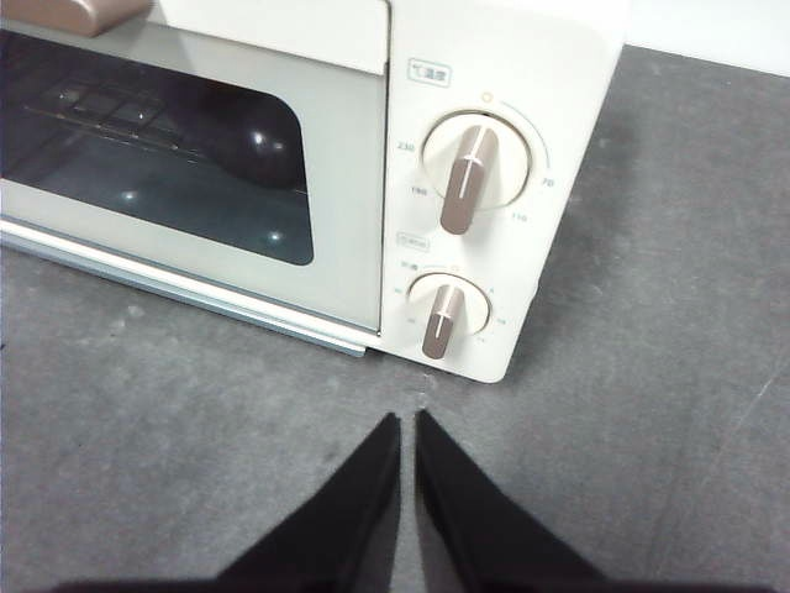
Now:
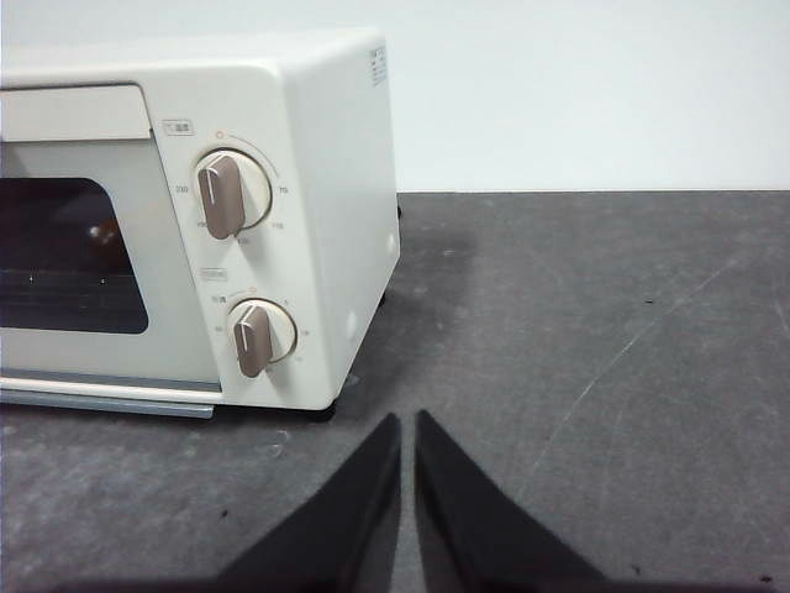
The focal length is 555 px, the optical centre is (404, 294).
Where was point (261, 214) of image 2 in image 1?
[504, 200]
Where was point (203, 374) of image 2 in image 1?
[361, 316]
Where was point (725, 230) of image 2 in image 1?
out of view
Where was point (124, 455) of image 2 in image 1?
[264, 371]
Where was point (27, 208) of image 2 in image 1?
[185, 108]
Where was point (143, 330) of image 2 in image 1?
[306, 264]
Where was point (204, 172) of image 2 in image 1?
[464, 162]
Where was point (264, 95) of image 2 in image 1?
[581, 63]
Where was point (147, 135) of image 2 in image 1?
[379, 70]
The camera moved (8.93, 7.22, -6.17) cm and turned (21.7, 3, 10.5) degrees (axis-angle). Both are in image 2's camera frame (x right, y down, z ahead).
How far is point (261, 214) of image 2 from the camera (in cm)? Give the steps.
Match in image 1: (504, 200)
Lens distortion: small
With the camera's turn undone = (504, 200) rotated by (-21.7, -3, -10.5) degrees = (475, 397)
Shift in x = 475 - 261 = 214 px
Pixels from centre = 475 - 404 = 71 px
Depth = (focal length × move right - pixels from centre × move ahead) / shift = (555 × 8.93 - 71 × (-6.17)) / 214 = (4956.15 - (-438.07)) / 214 = 5394.22 / 214 = 25.2 cm
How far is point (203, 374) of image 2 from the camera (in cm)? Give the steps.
Match in image 1: (361, 316)
Lens distortion: small
With the camera's turn undone = (361, 316) rotated by (-21.7, -3, -10.5) degrees = (352, 552)
Shift in y = 552 - 374 = 178 px
Pixels from centre = 552 - 294 = 258 px
Depth = (focal length × move down - pixels from centre × move ahead) / shift = (555 × 7.22 - 258 × (-6.17)) / 178 = (4007.1 - (-1591.86)) / 178 = 5598.96 / 178 = 31.5 cm
